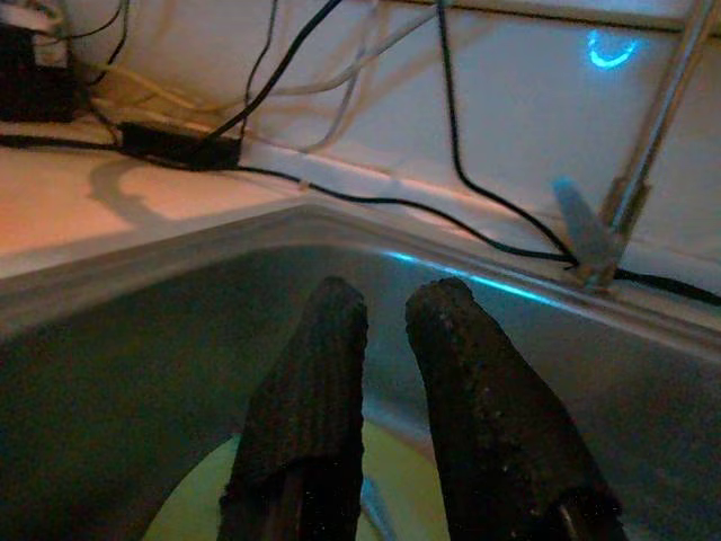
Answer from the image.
Looking at this photo, what's the depth of pixel (559, 262)? A rough figure will do.
399 mm
Pixel (640, 118) nearer to the lens than pixel (331, 109)?
yes
How far off is pixel (688, 210) from whoever took this picture? A rough figure will do.
363 mm
What's the range from the camera to pixel (392, 83)? A rough figure will do.
431 mm
